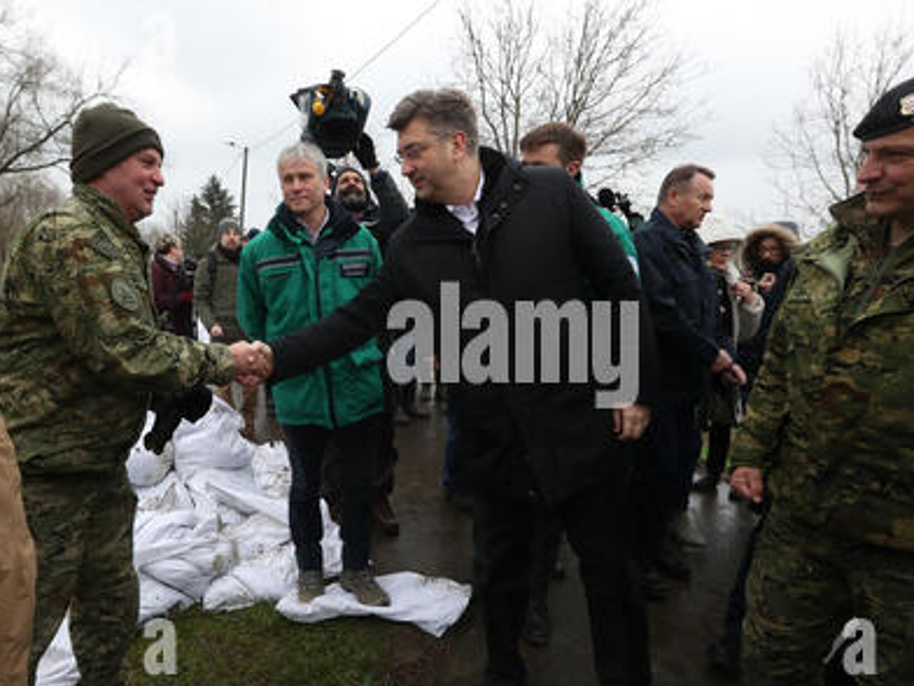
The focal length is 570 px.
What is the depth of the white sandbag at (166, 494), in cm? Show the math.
Opposite edges: (137, 491), (191, 491)
Real size ≈ 35.4 cm
Size in the image = 191 - 137 = 54 px
Distance = focal length * real size / size in the image = 570 * 35.4 / 54 = 373.7 cm
